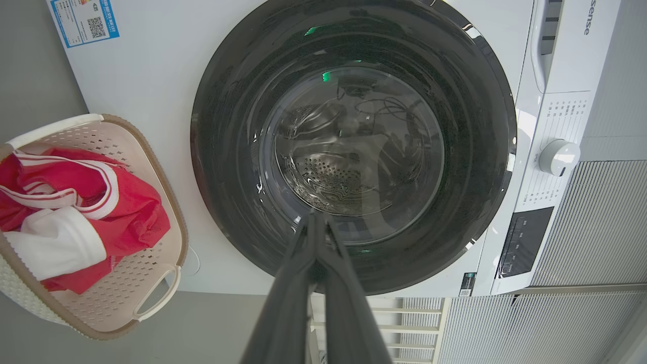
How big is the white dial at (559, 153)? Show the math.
Real size ≈ 4.8 cm
Edges: (552, 174), (565, 140)
Size in pixels = √((565 - 552)² + (174 - 140)²) = 36 px
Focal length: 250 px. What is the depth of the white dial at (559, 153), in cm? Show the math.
Depth = focal length × real size / size in pixels = 250 × 4.8 / 36 = 33.3 cm
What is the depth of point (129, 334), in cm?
44.3
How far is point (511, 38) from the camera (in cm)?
28.2
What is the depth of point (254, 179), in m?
0.384
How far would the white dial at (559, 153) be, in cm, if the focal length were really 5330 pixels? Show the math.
Depth = focal length × real size / size in pixels = 5330 × 4.8 / 36 = 710.7 cm
